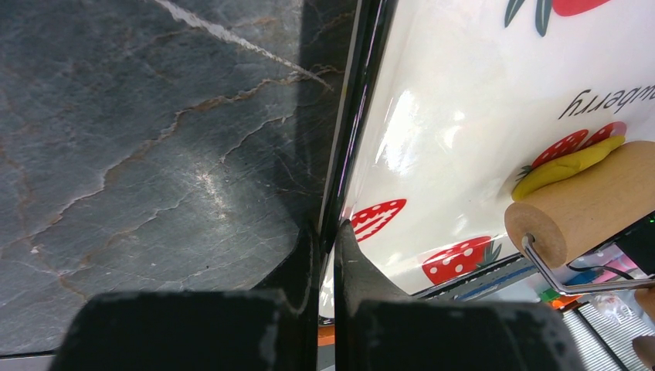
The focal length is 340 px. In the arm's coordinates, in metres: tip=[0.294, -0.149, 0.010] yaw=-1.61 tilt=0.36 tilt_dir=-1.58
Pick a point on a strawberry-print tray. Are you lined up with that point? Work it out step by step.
Strawberry-print tray: at (514, 80)
Going straight down, the gripper lands at: (325, 222)
Gap right in the picture ≈ 0.075 m
Gap up in the picture ≈ 0.057 m
Picture right, in the arm's axes = (cos(yaw), sin(yaw)) = (cos(-1.61), sin(-1.61)) = (-0.039, -0.999)
Picture up, in the arm's axes = (-sin(yaw), cos(yaw)) = (0.999, -0.039)
Move = gap right × picture right + gap up × picture up = 0.075 × (-0.039, -0.999) + 0.057 × (0.999, -0.039) = (0.054, -0.077) m
Target = tip + move = (0.294, -0.149) + (0.054, -0.077) = (0.348, -0.226) m
Length of the move = √(0.054² + (-0.077)²) = 0.094 m
Lined up (within 0.02 m)? 0.094 ≥ 0.02, so no
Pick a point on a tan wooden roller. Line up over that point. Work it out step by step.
Tan wooden roller: at (576, 212)
Going straight down, the gripper lands at: (325, 222)
Gap right in the picture ≈ 0.130 m
Gap up in the picture ≈ -0.016 m (as if seen from straight overhead; perspective puts the point's pixel above the landing spot)
Picture right, in the arm's axes = (cos(yaw), sin(yaw)) = (cos(-1.61), sin(-1.61)) = (-0.039, -0.999)
Picture up, in the arm's axes = (-sin(yaw), cos(yaw)) = (0.999, -0.039)
Move = gap right × picture right + gap up × picture up = 0.130 × (-0.039, -0.999) + (-0.016) × (0.999, -0.039) = (-0.021, -0.129) m
Target = tip + move = (0.294, -0.149) + (-0.021, -0.129) = (0.273, -0.278) m
Length of the move = √((-0.021)² + (-0.129)²) = 0.131 m
Lined up to begin with (within 0.02 m)? 0.131 ≥ 0.02, so no
